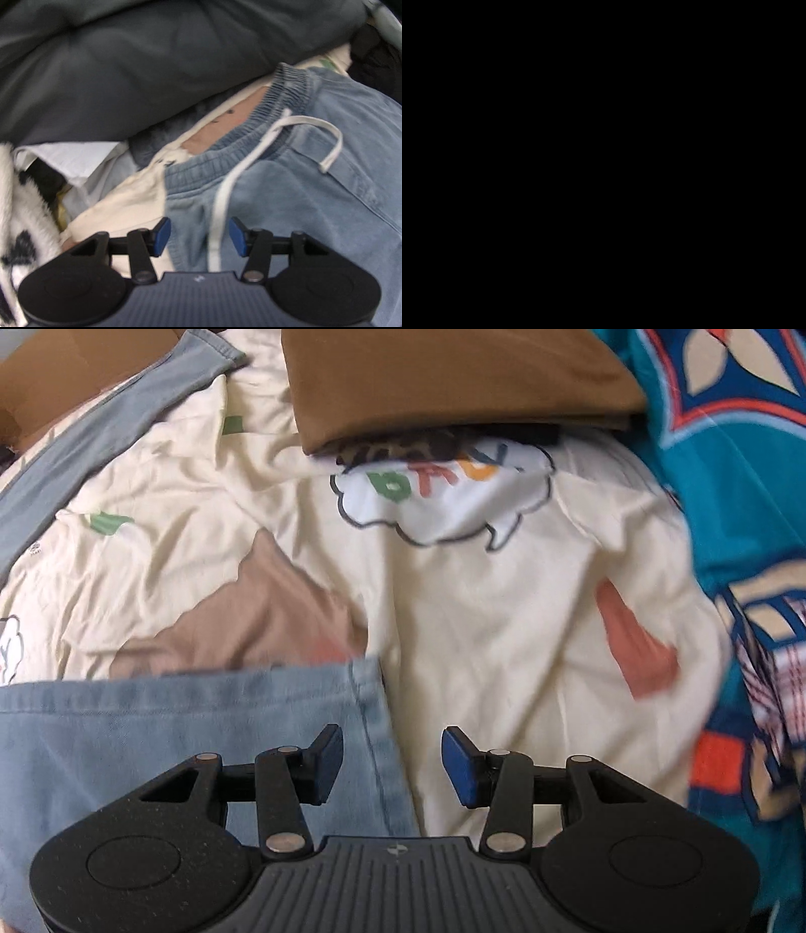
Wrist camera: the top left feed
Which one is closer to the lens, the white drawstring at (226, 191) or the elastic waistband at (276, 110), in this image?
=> The white drawstring.
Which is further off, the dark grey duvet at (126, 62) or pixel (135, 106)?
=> Pixel (135, 106).
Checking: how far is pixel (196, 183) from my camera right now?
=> 204 mm.
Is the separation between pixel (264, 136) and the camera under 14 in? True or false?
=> True.
